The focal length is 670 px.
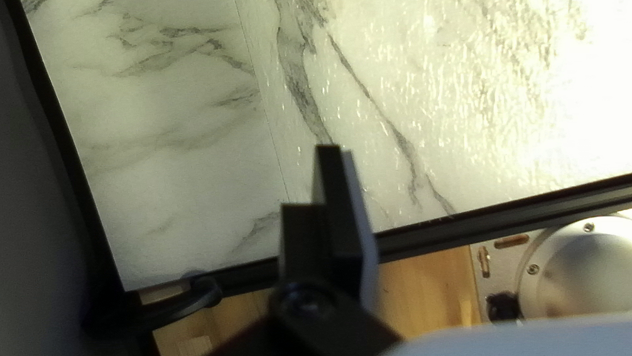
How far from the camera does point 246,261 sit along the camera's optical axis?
579mm

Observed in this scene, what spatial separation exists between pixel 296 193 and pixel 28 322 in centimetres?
22.6

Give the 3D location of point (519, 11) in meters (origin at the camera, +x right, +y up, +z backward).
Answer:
(0.149, 0.123, -0.525)

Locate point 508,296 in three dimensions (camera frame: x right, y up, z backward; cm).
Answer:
(16.5, -10.2, -61.2)

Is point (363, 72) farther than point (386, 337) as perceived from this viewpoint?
Yes

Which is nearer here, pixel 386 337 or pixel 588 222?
pixel 386 337

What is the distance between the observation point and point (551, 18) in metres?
0.528

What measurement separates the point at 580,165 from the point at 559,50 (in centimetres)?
9.6

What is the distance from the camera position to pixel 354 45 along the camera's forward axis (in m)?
0.526

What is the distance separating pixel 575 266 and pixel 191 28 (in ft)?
1.103

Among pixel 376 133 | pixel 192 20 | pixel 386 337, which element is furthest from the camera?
pixel 376 133

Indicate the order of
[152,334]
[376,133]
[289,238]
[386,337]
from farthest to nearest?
1. [152,334]
2. [376,133]
3. [289,238]
4. [386,337]

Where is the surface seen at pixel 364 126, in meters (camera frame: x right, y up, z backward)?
(0.037, 0.041, -0.547)

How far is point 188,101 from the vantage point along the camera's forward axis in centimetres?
53.1

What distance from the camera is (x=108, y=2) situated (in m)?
0.503

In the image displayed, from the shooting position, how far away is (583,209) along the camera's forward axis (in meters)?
0.586

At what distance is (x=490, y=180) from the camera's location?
22.36 inches

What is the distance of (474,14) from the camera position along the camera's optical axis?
52.4 centimetres

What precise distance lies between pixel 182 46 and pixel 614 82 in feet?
1.081

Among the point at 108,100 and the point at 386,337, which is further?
the point at 108,100

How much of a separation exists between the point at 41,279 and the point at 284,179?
0.201 meters

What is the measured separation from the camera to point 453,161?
1.841 feet

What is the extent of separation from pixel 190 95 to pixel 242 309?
0.634ft
